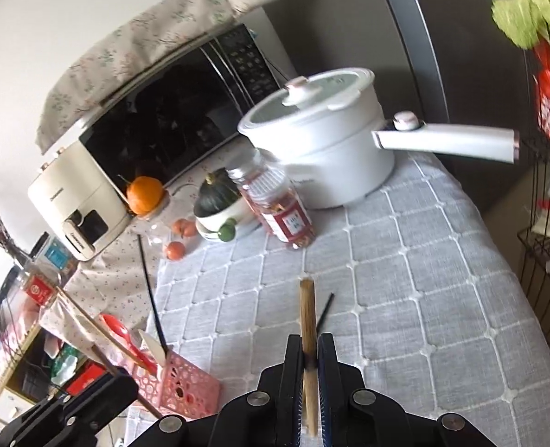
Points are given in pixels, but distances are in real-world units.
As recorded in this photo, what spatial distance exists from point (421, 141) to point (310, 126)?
0.15m

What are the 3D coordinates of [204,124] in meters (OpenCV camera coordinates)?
(-0.167, -0.232, 0.626)

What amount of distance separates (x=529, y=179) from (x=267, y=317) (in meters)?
0.89

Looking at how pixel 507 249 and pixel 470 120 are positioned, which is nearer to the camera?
pixel 470 120

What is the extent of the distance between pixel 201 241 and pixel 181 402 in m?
0.38

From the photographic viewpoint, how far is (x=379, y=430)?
0.05 meters

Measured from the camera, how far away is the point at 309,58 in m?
0.77

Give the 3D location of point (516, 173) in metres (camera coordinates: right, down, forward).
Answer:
(0.710, -0.189, 0.627)

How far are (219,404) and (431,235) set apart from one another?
13.92 inches

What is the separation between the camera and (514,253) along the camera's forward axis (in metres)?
0.51

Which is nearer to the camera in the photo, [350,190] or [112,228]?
[350,190]

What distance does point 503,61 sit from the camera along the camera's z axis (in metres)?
0.43

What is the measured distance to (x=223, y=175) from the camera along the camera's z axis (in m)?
0.53

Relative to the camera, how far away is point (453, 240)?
311 mm

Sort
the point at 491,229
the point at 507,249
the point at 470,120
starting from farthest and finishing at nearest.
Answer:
1. the point at 491,229
2. the point at 507,249
3. the point at 470,120

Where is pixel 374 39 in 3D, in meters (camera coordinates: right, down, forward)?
(0.189, -0.398, 0.485)

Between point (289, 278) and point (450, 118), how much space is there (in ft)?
1.40

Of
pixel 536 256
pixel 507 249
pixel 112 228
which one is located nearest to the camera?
pixel 536 256

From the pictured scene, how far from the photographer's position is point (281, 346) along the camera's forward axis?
0.33 m

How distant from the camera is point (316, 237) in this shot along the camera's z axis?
44.3 cm

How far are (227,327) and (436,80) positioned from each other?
0.55m

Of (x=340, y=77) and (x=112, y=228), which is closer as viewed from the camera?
(x=340, y=77)

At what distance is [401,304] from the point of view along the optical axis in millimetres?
291
